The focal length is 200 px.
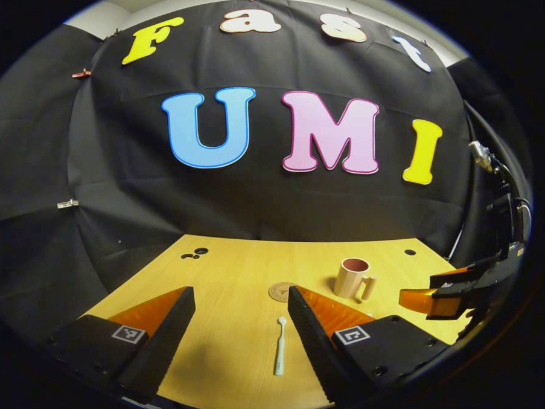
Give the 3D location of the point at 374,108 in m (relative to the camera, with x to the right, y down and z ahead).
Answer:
(0.393, -0.393, 0.560)

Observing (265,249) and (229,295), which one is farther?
(265,249)

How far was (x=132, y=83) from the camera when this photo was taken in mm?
483

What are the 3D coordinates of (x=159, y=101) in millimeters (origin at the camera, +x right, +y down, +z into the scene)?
(-398, -441, 528)

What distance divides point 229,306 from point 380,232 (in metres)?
0.674

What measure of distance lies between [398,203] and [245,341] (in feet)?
2.483

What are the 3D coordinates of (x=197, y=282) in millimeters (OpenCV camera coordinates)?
(-202, 250, 472)

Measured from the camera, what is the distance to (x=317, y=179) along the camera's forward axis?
66.5cm

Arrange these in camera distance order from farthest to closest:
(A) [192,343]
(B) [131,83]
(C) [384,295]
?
(B) [131,83], (C) [384,295], (A) [192,343]

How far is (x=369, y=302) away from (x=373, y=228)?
411 mm

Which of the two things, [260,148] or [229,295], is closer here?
[229,295]

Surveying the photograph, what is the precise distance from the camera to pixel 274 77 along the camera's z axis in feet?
1.756

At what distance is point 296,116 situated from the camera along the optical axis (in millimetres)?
582

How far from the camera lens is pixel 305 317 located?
0.345 ft

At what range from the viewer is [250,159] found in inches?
25.15

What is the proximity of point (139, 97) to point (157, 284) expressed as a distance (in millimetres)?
771

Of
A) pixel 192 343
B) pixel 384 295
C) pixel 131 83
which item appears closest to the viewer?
pixel 192 343

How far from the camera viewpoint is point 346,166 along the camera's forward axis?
64.1 cm

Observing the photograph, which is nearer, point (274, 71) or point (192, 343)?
point (192, 343)

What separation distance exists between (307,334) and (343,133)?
66.5 centimetres

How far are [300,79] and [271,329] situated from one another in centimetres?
82.2

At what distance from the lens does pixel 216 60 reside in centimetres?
49.8

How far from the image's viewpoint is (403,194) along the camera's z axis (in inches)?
26.26
